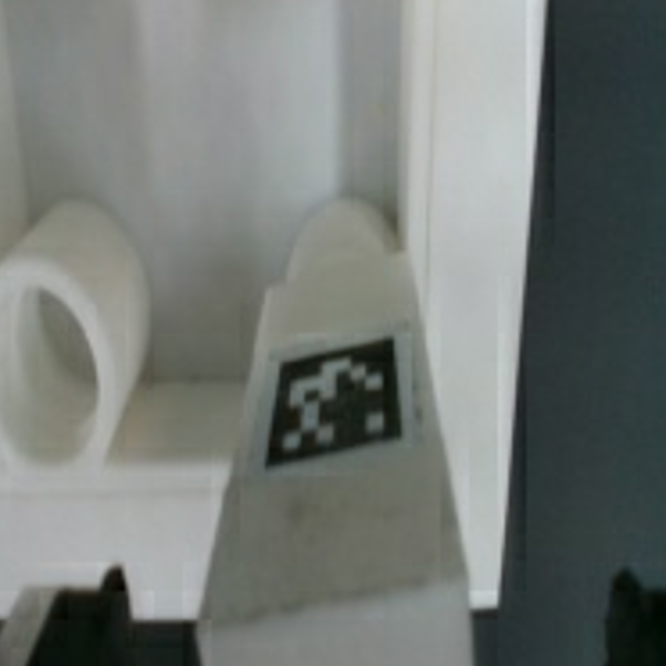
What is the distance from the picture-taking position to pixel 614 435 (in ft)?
0.537

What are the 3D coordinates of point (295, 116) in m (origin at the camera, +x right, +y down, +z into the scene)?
(-0.009, -0.031, 0.142)

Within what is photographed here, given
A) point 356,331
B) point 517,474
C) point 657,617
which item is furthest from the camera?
point 517,474

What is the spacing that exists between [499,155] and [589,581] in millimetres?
95

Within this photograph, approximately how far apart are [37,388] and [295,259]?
6.8 cm

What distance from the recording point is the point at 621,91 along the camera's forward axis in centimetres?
14.2

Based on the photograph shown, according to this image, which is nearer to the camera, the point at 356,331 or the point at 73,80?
the point at 356,331

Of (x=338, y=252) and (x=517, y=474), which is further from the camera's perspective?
(x=517, y=474)

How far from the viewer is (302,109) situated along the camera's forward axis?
5.57 inches

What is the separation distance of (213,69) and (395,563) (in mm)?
95

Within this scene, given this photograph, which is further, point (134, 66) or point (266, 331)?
point (134, 66)

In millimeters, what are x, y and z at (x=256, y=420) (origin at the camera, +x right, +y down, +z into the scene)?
(-13, 8, 93)

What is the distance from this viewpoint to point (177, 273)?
0.151m

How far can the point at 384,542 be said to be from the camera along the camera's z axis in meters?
0.072

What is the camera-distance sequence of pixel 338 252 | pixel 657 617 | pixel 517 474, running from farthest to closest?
pixel 517 474, pixel 338 252, pixel 657 617

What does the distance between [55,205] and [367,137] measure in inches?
3.17

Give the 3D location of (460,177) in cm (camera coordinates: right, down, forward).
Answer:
(2.7, -1.9, 11.9)

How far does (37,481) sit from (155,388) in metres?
0.031

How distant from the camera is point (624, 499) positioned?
168mm

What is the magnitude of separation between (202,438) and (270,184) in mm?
41

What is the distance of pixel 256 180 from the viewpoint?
0.145m

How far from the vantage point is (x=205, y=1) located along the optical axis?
5.34 inches

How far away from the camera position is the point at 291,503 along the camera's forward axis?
7.9 centimetres
